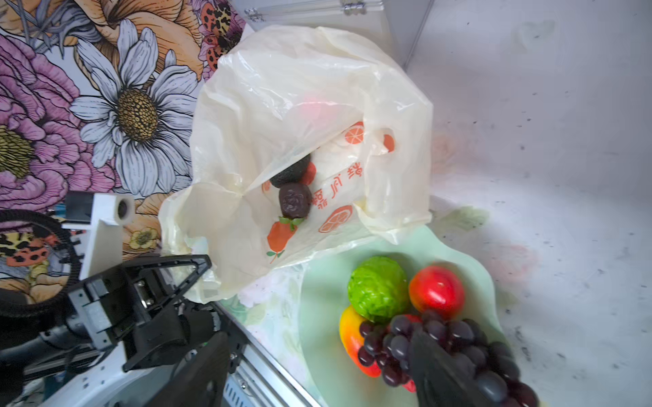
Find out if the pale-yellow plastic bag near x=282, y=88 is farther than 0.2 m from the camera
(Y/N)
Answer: Y
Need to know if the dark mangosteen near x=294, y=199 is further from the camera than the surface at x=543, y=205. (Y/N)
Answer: Y
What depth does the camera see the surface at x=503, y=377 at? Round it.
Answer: Its depth is about 0.17 m.
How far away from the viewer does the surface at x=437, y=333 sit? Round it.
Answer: The surface at x=437, y=333 sits about 0.19 m away.
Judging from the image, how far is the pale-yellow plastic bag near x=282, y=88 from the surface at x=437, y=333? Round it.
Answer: Looks like 0.32 m.
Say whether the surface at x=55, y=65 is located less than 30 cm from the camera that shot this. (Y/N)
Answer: N
